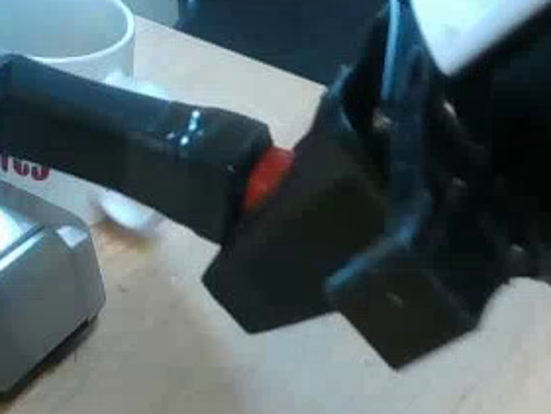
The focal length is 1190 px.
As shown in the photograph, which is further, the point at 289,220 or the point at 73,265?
the point at 73,265

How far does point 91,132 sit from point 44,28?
292 mm

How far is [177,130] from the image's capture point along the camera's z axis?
11.77 inches

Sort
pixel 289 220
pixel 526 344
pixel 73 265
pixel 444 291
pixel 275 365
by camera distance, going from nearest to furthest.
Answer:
pixel 444 291, pixel 289 220, pixel 73 265, pixel 275 365, pixel 526 344

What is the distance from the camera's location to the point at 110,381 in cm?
49.4

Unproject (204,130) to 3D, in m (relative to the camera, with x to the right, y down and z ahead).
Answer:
(-0.018, -0.019, 0.297)

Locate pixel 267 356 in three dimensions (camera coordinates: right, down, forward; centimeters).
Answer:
(-0.3, 6.6, 52.1)

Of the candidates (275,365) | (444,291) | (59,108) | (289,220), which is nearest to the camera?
(444,291)

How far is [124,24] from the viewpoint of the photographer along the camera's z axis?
1.833 ft

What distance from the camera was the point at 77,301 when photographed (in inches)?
19.20

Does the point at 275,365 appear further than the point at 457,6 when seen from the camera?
Yes

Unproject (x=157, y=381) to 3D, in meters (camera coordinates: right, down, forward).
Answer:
(-0.050, 0.074, 0.498)

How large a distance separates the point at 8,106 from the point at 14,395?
194 millimetres

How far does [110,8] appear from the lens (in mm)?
571

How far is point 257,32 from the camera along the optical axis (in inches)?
45.12

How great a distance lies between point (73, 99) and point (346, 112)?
0.268 feet

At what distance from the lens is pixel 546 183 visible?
0.253 m

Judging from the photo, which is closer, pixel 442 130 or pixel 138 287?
pixel 442 130

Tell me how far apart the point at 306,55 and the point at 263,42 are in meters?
0.042

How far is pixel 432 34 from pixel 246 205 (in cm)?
7.1

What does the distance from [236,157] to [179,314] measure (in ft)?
0.843

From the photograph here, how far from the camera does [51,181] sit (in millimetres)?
553

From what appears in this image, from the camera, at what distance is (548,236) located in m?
0.254
